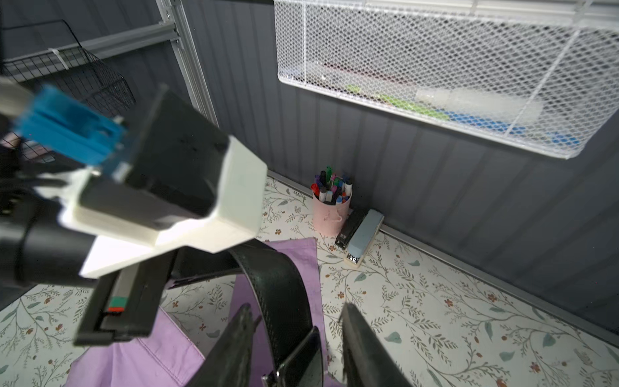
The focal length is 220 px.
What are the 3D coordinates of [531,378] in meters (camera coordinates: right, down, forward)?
(0.378, 0.295, 0.404)

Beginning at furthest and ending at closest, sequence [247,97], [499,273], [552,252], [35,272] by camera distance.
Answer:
1. [247,97]
2. [499,273]
3. [552,252]
4. [35,272]

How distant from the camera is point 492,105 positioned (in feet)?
0.882

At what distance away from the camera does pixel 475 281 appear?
51.0cm

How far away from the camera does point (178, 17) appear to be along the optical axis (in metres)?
0.568

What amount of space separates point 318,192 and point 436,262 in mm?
319

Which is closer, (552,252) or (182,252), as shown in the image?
(182,252)

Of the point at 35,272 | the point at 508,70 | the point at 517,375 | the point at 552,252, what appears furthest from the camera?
the point at 552,252

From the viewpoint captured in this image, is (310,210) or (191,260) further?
(310,210)

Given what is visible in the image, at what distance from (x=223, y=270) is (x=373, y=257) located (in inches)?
18.42

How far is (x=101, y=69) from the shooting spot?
486mm

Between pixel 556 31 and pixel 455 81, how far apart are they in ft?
0.288

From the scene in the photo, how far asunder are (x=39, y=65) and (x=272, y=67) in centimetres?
46.2

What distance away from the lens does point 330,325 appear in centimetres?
45.0

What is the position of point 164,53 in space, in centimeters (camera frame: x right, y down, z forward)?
(-41.0, -37.0, 60.3)

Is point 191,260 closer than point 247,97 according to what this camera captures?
Yes

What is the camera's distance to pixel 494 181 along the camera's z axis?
41.6 centimetres

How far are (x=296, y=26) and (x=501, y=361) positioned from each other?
0.626m

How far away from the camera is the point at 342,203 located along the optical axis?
505 millimetres

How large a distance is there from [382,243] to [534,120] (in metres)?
0.378

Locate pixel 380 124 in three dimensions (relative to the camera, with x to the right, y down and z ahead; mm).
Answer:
(146, -134, 468)

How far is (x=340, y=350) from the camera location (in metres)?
0.424

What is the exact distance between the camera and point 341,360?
1.365 ft
